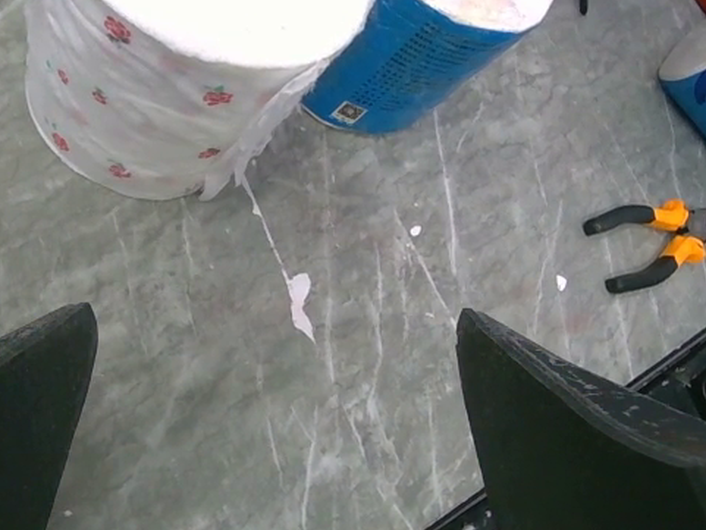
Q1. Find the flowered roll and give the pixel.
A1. (178, 52)

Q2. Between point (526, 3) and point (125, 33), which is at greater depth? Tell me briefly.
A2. Point (526, 3) is the farther one.

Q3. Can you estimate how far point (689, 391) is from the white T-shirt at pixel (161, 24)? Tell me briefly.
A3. There isn't a white T-shirt in this view.

